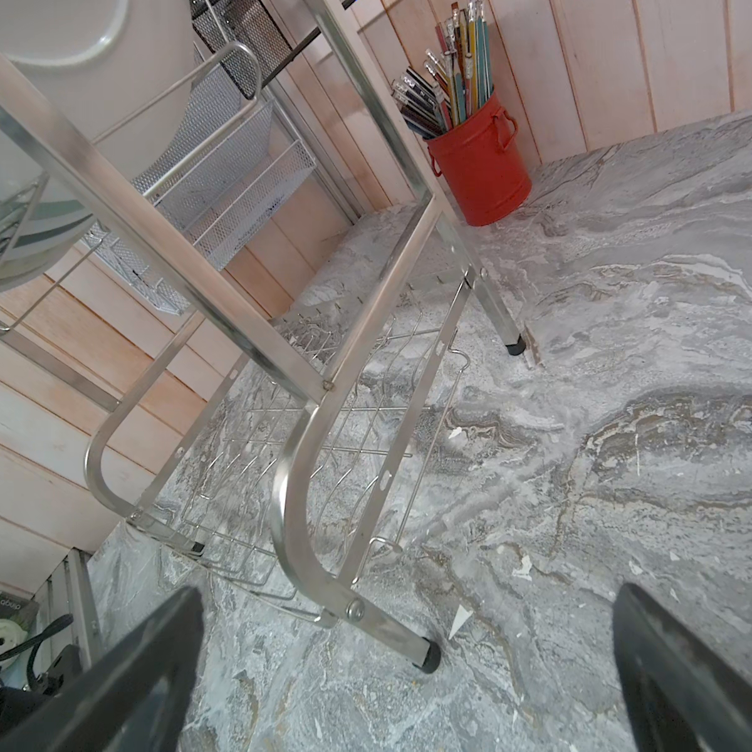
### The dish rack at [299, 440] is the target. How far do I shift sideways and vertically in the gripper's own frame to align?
left: 47mm and down: 27mm

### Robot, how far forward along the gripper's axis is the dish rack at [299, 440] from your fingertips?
approximately 98mm

